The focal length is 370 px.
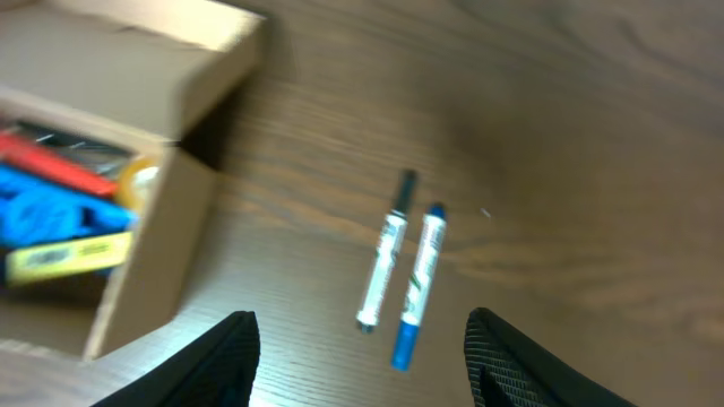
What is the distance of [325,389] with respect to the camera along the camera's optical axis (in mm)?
310

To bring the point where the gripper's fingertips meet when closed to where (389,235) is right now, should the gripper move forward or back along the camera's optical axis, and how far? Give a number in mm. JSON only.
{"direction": "forward", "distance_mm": 220}

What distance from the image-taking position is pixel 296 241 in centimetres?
32.2

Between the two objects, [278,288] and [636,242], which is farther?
[636,242]

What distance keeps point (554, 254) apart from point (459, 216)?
3.76 inches

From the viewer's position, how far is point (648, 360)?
33.1 centimetres

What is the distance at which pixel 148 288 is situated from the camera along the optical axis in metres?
0.248

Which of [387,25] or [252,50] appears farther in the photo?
[387,25]

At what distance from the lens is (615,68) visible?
14.22 inches

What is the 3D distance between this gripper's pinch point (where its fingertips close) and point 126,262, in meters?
0.181

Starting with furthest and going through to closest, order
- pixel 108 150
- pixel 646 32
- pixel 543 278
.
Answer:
pixel 646 32
pixel 543 278
pixel 108 150

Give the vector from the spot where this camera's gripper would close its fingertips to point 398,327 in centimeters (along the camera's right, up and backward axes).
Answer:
(3.5, -7.5, -22.5)

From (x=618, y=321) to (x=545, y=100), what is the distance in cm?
21.7

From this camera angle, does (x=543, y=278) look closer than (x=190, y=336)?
No

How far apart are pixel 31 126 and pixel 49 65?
0.252ft

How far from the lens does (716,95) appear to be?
1.197 ft

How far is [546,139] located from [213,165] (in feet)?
1.018

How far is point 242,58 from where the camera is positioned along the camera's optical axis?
0.295 meters

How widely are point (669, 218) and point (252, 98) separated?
1.341 feet

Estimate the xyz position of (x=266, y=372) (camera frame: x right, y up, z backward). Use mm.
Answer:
(-78, -144, -309)

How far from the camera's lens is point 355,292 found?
0.321m

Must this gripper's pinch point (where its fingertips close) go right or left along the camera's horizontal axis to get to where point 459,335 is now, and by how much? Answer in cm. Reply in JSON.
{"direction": "right", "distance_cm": 8.9}

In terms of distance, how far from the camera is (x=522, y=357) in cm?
6.8

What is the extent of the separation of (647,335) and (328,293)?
0.968 ft

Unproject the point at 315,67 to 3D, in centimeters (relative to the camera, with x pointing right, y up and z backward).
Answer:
(-4.1, 12.5, -34.1)

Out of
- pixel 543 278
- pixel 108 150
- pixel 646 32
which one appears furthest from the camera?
pixel 646 32

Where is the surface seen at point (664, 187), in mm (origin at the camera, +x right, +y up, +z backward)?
(295, 14, -351)
